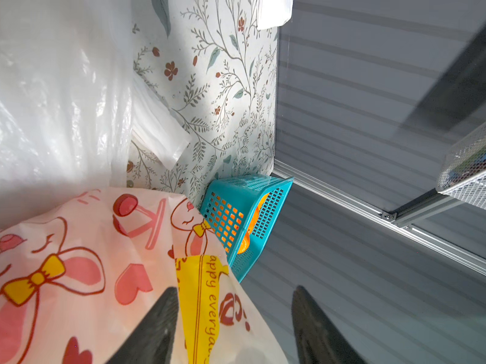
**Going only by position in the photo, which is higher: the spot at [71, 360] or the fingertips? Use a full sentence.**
In the photo, the fingertips appear higher than the spot at [71, 360].

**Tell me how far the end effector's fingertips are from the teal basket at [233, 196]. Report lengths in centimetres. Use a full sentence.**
The gap between the jaw tips and the teal basket at [233, 196] is about 24.4 cm.

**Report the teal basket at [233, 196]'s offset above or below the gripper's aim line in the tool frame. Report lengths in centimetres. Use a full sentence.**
The up/down move of the end effector in its own frame that lines it up with the teal basket at [233, 196] is 8.5 cm down.

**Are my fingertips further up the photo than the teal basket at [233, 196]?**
No.

